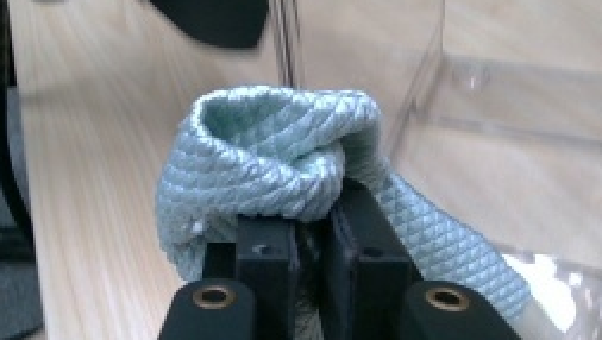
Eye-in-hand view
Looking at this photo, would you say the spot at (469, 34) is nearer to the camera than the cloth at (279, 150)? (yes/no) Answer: no
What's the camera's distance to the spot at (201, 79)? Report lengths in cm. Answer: 26.4 cm
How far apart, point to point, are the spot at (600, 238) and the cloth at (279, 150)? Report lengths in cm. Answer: 13.7 cm
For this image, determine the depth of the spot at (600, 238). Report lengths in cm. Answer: 17.8 cm
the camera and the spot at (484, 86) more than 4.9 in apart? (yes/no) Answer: yes
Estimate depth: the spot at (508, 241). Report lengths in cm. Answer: 18.1 cm
